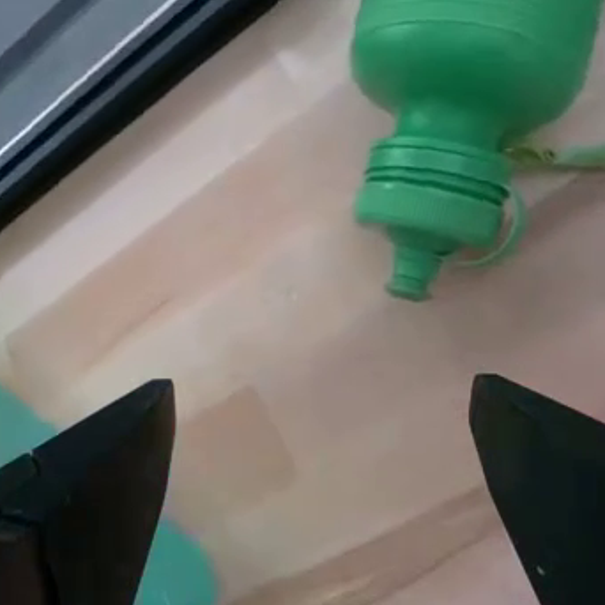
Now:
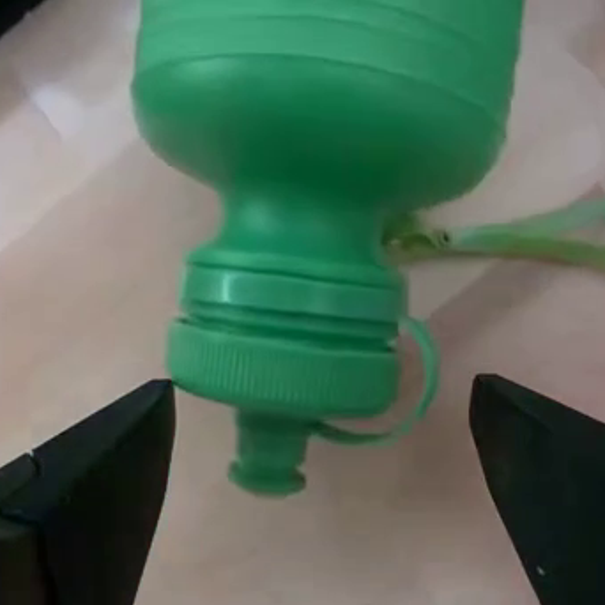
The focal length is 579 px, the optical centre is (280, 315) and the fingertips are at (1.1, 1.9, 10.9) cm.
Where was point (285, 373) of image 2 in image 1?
[427, 204]
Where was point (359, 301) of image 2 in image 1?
[478, 168]
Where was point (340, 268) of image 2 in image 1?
[468, 148]
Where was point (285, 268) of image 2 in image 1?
[433, 145]
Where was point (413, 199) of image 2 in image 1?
[522, 116]
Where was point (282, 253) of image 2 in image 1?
[432, 138]
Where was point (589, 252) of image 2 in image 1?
out of view
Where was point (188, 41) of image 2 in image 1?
[386, 14]
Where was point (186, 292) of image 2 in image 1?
[370, 164]
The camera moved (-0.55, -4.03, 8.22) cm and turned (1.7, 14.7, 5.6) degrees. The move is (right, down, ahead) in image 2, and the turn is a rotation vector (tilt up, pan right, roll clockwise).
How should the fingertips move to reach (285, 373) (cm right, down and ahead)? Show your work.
In image 1: (427, 204)
Lens distortion: small
Corrected for the turn = (427, 204) rotated by (-1.7, -14.7, -5.6) degrees = (265, 218)
Shift in y = 218 − 373 = -155 px
Pixels from centre = 218 − 315 = -97 px
Depth = (focal length × move down − pixels from centre × move ahead) ÷ shift = (579 × (-4.03) − (-97) × 8.22) ÷ (-155) = (-2333.37 − (-797.34)) ÷ (-155) = -1536.03 ÷ (-155) = 9.9 cm
Right of the camera = (x − centre x) × depth ÷ focal length = (285 − 280) × 9.9 ÷ 579 = 0.1 cm
Down from the camera = (y − centre y) × depth ÷ focal length = (373 − 315) × 9.9 ÷ 579 = 1.0 cm
Offset = (right, down, depth) − fingertips = (0.1, 1.0, 9.9) − (1.1, 1.9, 10.9) = (-1.0, -0.9, -1.0) cm
Between the fingers? maybe
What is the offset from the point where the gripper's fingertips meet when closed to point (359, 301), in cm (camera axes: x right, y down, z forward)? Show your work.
In image 1: (478, 168)
Lens distortion: small
Corrected for the turn = (478, 168) rotated by (-1.7, -14.7, -5.6) degrees = (308, 182)
Shift in y = 182 − 301 = -119 px
Pixels from centre = 182 − 315 = -133 px
Depth = (focal length × move down − pixels from centre × move ahead) ÷ shift = (579 × (-4.03) − (-133) × 8.22) ÷ (-119) = (-2333.37 − (-1093.26)) ÷ (-119) = -1240.11 ÷ (-119) = 10.4 cm
Right of the camera = (x − centre x) × depth ÷ focal length = (359 − 280) × 10.4 ÷ 579 = 1.4 cm
Down from the camera = (y − centre y) × depth ÷ focal length = (301 − 315) × 10.4 ÷ 579 = -0.3 cm
Offset = (right, down, depth) − fingertips = (1.4, -0.3, 10.4) − (1.1, 1.9, 10.9) = (0.3, -2.2, -0.5) cm
Between the fingers? no
